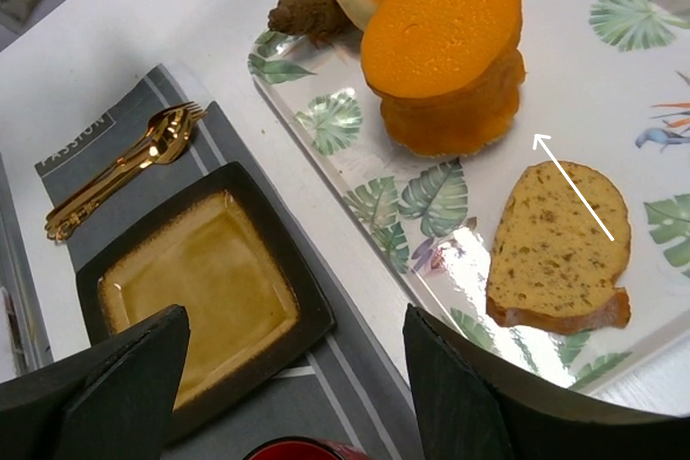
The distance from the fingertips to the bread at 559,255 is 226 mm.
